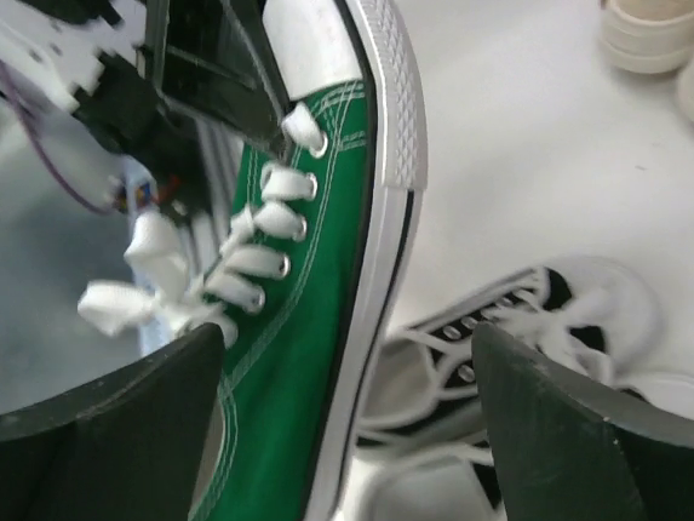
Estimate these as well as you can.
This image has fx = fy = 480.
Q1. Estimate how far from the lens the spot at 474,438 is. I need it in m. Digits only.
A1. 0.276

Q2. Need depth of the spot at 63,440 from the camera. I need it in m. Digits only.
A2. 0.068

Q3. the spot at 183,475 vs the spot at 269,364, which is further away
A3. spot at 269,364

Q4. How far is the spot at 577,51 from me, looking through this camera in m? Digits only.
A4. 0.451

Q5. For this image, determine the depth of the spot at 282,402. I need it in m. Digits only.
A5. 0.183

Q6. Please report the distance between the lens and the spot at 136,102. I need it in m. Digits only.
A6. 0.500

